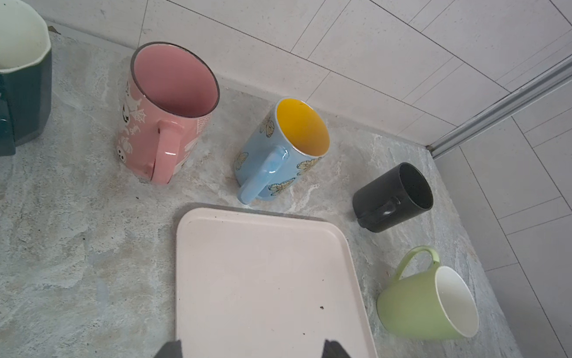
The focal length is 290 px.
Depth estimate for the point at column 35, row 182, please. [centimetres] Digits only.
26.2
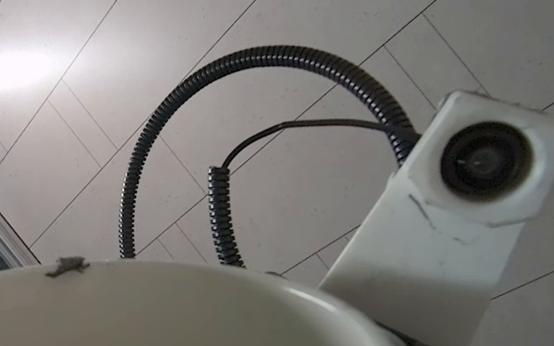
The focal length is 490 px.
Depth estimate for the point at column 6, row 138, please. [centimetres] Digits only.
66.4
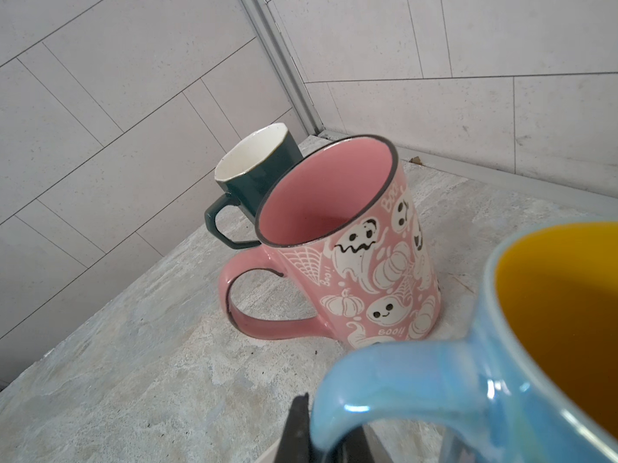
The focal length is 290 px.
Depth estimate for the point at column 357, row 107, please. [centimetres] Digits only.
45.5
